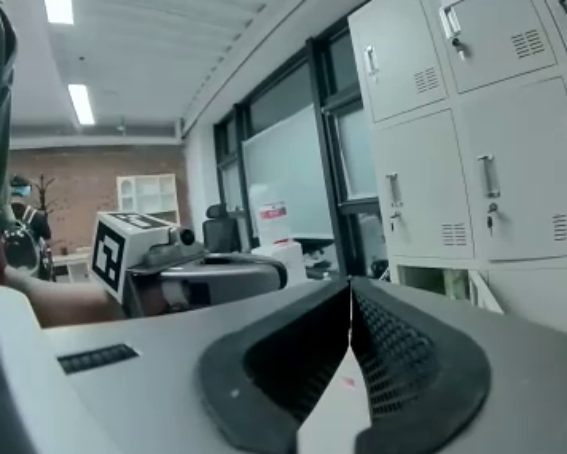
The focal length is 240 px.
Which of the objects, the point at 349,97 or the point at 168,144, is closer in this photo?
the point at 349,97

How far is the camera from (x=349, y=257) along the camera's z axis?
1.919 m

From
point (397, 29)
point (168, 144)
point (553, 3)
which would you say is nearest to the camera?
point (553, 3)

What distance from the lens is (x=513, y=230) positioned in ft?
1.366

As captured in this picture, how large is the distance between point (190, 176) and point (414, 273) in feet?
14.271

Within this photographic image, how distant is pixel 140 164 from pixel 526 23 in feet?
16.594

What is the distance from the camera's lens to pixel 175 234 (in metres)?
0.266

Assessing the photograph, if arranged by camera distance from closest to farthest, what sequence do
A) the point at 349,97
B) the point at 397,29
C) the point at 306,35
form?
the point at 397,29
the point at 349,97
the point at 306,35

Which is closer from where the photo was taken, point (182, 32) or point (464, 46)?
point (464, 46)

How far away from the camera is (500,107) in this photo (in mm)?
360

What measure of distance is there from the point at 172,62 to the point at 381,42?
8.991ft

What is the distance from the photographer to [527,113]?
31.4cm

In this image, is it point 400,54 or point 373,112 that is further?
point 373,112

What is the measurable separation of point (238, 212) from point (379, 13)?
317.8cm

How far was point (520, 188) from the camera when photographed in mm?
380

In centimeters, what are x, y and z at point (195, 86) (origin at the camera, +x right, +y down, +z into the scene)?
(-134.5, -186.7, 306.9)

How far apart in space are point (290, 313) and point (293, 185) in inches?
93.17

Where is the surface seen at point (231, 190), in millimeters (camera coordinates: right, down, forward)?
(-796, -536, 3760)

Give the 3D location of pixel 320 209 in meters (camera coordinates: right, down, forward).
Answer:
(0.326, -0.149, 2.141)

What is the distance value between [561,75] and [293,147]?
7.184 feet

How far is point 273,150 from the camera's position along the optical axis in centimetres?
262.3

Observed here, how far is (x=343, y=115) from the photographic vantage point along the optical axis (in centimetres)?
168.7

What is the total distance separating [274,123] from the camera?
2633 millimetres
